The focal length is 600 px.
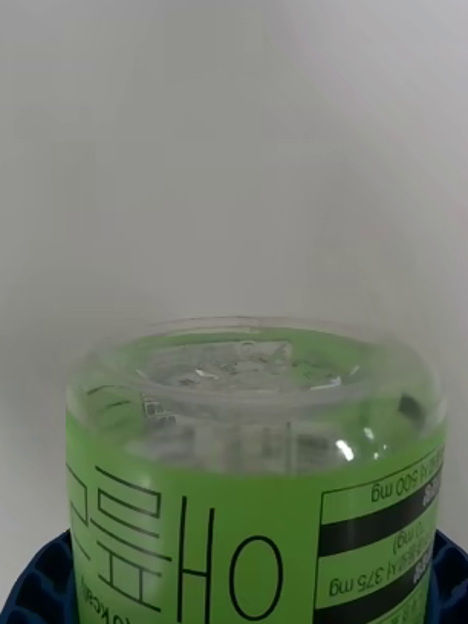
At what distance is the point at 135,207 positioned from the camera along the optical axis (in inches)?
6.55

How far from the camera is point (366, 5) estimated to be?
15.9 centimetres

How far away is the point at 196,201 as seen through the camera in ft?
0.541

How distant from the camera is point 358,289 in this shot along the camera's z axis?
163 mm

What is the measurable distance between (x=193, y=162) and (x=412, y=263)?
6.5 centimetres

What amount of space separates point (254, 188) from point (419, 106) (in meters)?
0.048

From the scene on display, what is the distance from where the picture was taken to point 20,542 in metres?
0.174

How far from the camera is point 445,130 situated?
0.523 ft

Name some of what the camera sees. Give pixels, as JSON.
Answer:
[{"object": "bottle", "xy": [239, 503]}]

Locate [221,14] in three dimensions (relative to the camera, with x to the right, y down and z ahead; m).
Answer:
(-0.003, -0.079, 0.162)

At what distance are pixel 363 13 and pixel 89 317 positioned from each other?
0.358 ft

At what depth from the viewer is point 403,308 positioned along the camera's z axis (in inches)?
6.40

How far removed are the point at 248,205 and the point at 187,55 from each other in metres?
0.043

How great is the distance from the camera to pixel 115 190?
0.166 meters

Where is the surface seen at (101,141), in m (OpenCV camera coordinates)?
(-0.036, -0.046, 0.166)
